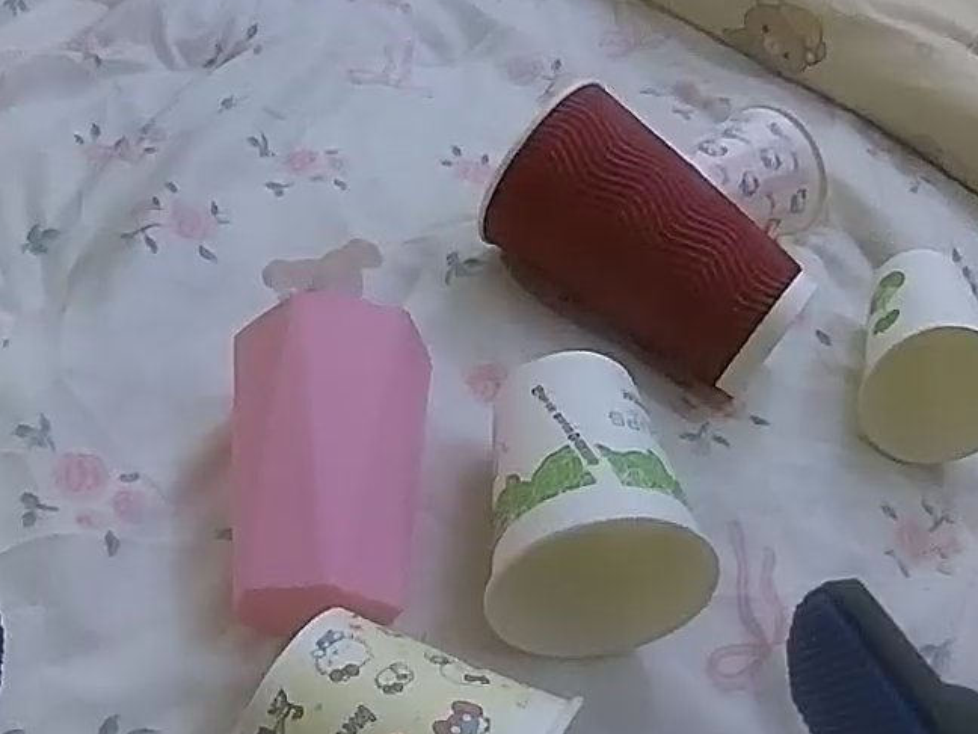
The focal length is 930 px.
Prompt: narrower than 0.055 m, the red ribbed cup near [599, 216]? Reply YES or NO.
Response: NO

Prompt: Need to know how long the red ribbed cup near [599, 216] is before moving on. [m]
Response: Roughly 0.128 m

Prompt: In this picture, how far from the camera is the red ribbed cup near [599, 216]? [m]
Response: Roughly 0.359 m

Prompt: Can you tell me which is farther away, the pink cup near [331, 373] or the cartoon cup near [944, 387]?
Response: The cartoon cup

